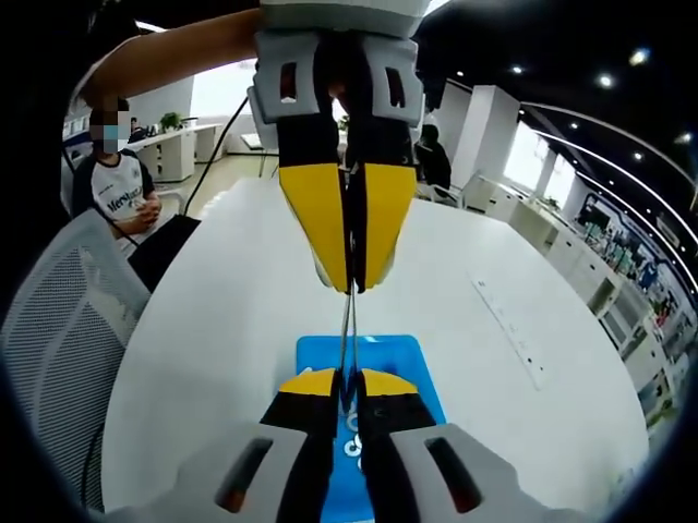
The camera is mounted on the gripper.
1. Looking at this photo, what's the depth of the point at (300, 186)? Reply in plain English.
From the viewpoint of this photo, the point at (300, 186) is 75 millimetres away.
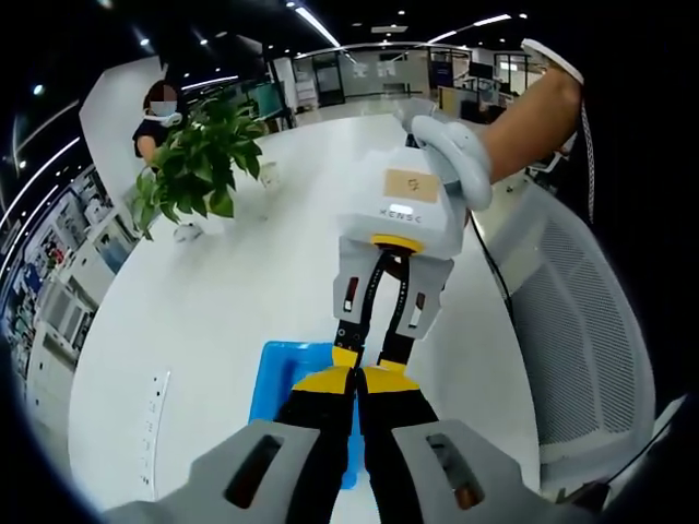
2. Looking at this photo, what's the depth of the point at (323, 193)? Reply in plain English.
From the viewpoint of this photo, the point at (323, 193) is 606 millimetres away.
